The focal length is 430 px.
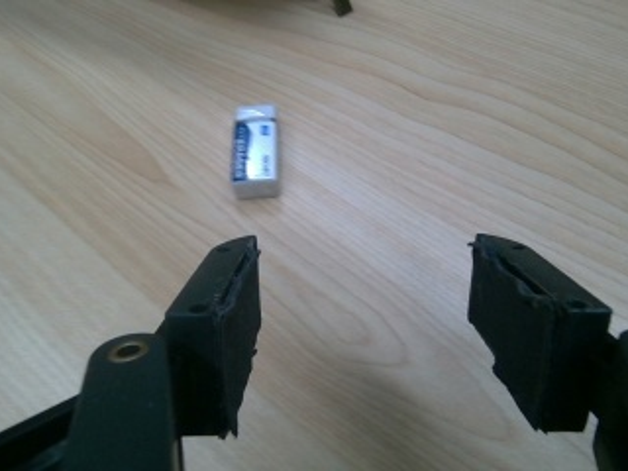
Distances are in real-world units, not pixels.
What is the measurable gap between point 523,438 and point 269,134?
140 mm

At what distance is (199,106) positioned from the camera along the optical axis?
203mm

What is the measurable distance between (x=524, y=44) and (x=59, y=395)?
25.4 centimetres

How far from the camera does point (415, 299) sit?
0.484 feet

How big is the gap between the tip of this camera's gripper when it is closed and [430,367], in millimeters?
49

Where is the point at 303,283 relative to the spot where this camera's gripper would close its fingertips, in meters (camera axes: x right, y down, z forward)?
(-0.017, 0.011, 0.041)

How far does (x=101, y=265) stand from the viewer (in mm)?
161

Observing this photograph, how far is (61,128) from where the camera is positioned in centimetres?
20.0

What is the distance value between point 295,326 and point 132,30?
0.643 ft

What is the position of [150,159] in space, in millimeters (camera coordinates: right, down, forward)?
(-71, -33, 187)

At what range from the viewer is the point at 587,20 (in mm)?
224

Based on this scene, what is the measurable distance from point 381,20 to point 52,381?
225 millimetres

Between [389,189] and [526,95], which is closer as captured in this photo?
[389,189]

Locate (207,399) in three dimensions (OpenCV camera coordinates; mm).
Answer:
(-17, 26, 68)

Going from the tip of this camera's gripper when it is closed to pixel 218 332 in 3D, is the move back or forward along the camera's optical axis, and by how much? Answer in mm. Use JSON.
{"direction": "back", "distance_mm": 46}

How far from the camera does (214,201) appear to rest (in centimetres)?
17.3

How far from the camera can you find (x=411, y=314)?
0.474ft

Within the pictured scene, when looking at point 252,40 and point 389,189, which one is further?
point 252,40

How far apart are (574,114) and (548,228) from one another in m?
0.067

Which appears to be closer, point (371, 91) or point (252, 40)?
point (371, 91)

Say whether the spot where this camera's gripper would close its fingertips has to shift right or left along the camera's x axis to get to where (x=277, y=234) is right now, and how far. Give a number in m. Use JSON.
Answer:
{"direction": "left", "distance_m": 0.027}

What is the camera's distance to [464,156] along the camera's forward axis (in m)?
0.180

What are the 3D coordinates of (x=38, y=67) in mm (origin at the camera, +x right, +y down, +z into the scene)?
(-143, -87, 225)

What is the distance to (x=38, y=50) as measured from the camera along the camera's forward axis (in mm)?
233

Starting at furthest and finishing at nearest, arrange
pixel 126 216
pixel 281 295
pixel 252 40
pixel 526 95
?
pixel 252 40 > pixel 526 95 > pixel 126 216 > pixel 281 295

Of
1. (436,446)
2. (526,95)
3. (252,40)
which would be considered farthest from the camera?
(252,40)

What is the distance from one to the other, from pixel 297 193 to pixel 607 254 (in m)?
0.119
